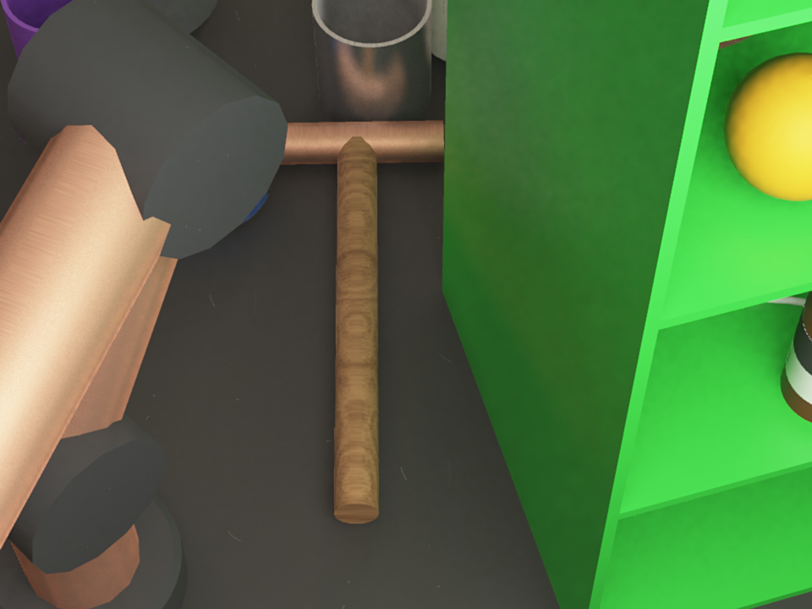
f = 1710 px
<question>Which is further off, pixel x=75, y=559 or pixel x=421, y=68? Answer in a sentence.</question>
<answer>It would be pixel x=421, y=68.</answer>
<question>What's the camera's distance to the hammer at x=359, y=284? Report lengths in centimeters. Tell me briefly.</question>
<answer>Looks like 101.4 cm.</answer>
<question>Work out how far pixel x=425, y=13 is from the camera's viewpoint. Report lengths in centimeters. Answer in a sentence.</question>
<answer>That's 108.3 cm.</answer>
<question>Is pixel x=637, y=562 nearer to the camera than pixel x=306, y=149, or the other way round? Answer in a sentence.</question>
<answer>Pretty sure it's pixel x=637, y=562.</answer>
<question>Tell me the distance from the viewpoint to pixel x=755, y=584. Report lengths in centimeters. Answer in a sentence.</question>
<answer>It's roughly 92.5 cm from the lens.</answer>
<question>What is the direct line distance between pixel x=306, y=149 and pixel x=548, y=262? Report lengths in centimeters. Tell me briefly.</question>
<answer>Around 34.9 cm, point to point.</answer>
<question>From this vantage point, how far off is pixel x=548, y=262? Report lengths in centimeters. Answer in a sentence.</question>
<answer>I'd estimate 76.2 cm.</answer>
